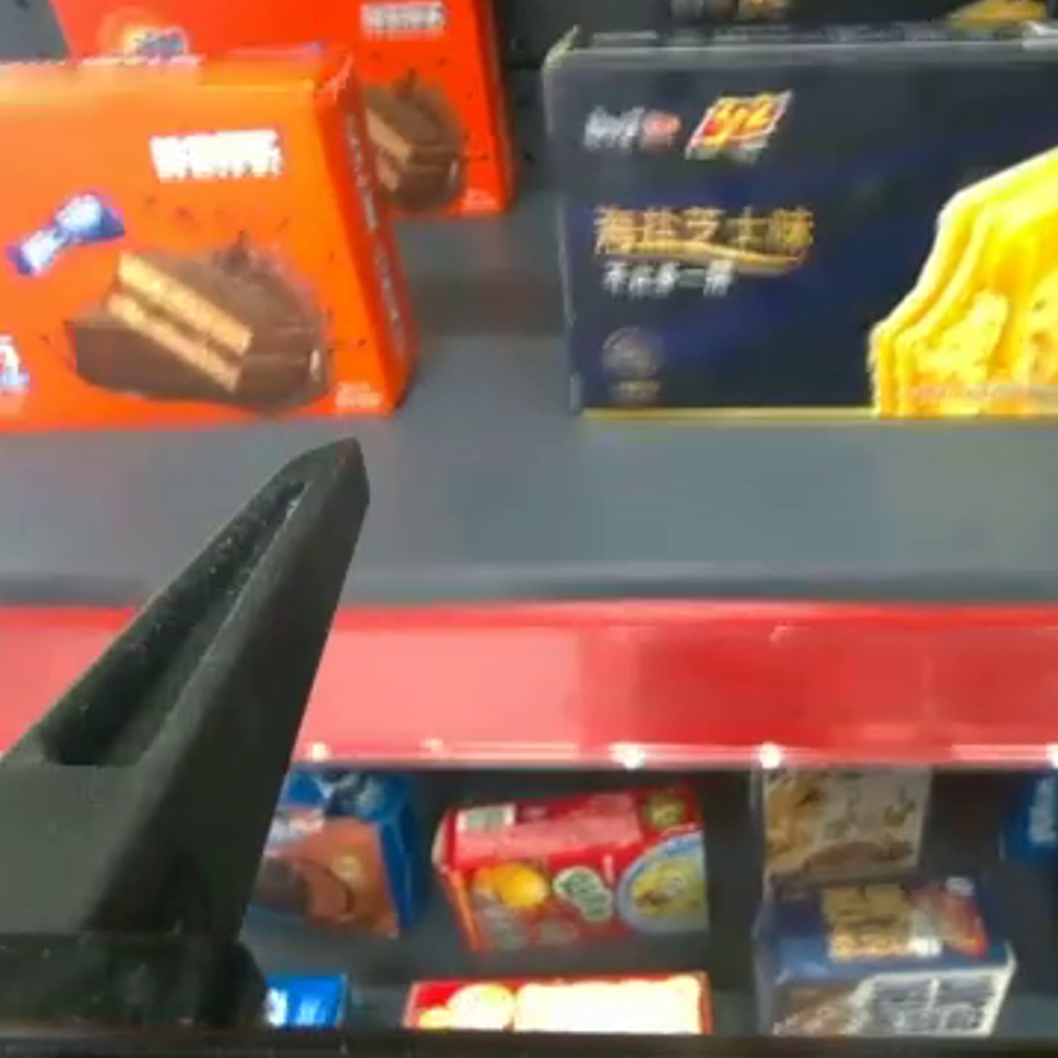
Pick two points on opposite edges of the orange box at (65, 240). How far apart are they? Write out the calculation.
True size ≈ 10.2 cm
Edges: (58, 66), (74, 424)
Size in the image = √((74 − 58)² + (424 − 66)²) = 358 px
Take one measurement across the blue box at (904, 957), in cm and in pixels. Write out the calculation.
True size ≈ 11.1 cm
Edges: (760, 962), (1011, 954)
Size in the image = √((1011 − 760)² + (962 − 954)²) = 251 px
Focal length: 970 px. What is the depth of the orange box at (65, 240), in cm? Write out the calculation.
Distance from the camera = focal length × true size ÷ size in the image = 970 × 10.2 ÷ 358 = 27.6 cm
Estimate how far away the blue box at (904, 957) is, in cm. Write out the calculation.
Distance from the camera = focal length × true size ÷ size in the image = 970 × 11.1 ÷ 251 = 42.9 cm
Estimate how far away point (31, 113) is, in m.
0.24
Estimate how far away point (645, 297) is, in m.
0.27
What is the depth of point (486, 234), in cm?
41.0
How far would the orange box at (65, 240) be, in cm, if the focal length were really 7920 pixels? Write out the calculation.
Distance from the camera = focal length × true size ÷ size in the image = 7920 × 10.2 ÷ 358 = 225.7 cm
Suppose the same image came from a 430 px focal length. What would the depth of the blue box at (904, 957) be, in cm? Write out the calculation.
Distance from the camera = focal length × true size ÷ size in the image = 430 × 11.1 ÷ 251 = 19.0 cm
